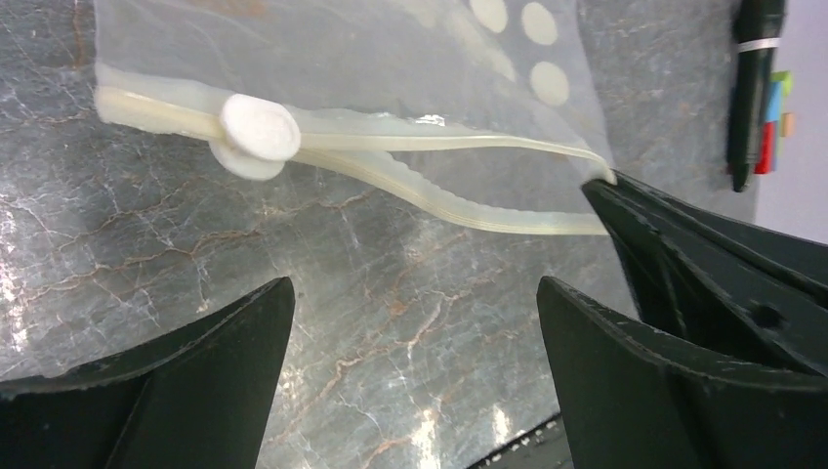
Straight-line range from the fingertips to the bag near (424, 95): 141 mm.
